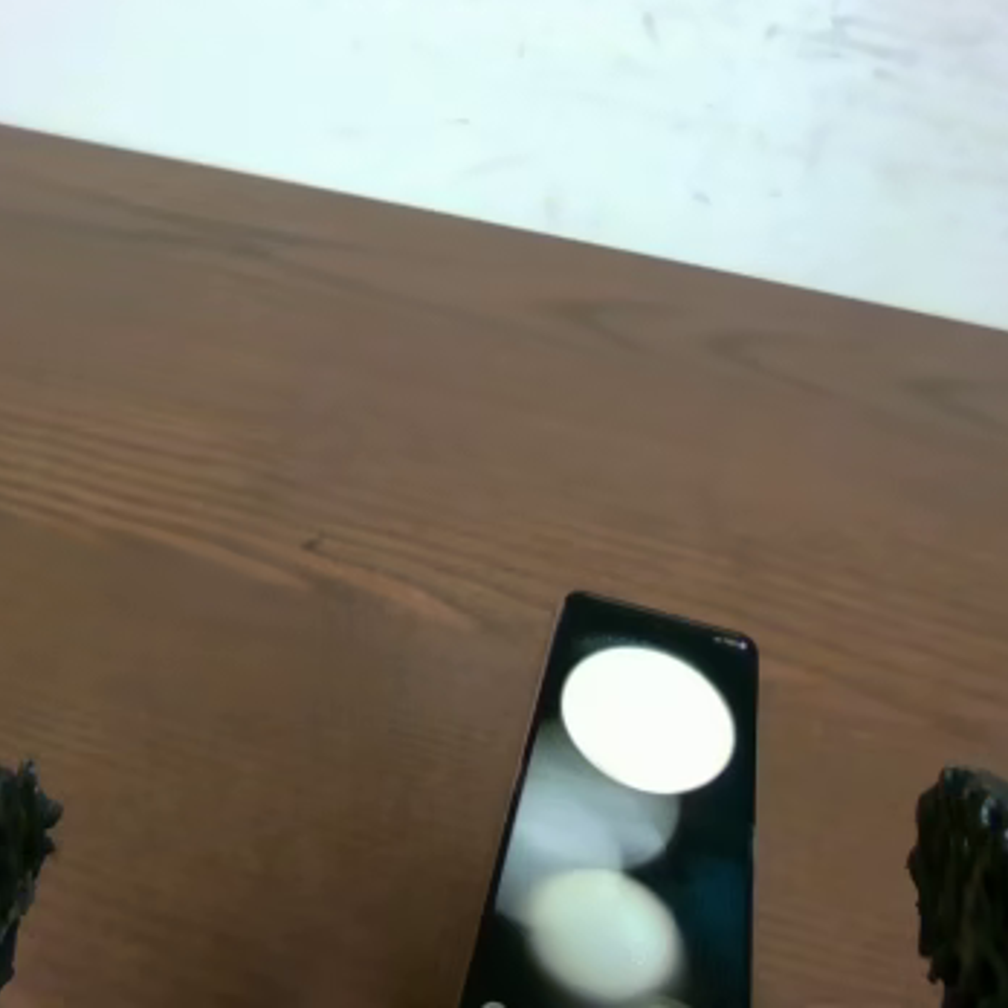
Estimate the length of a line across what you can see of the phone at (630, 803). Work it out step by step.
True size ≈ 7.3 cm
Opposite edges: (510, 800), (753, 807)
Apparent size = √((753 - 510)² + (807 - 800)²) = 243 px
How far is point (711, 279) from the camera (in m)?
0.585
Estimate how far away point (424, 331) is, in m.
0.485
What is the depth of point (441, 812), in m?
0.269
